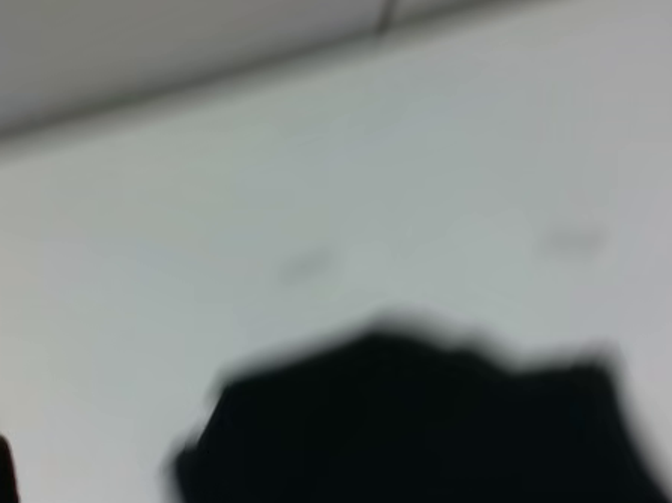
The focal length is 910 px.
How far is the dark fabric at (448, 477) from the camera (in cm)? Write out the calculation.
Physical size ≈ 19.1 cm
Edges: (178, 477), (648, 477)
Size in the image = 648 − 178 = 470 px
Depth = focal length × physical size / size in the image = 910 × 19.1 / 470 = 37.0 cm
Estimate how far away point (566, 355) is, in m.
0.42
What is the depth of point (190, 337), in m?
0.39
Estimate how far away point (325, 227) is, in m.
0.43
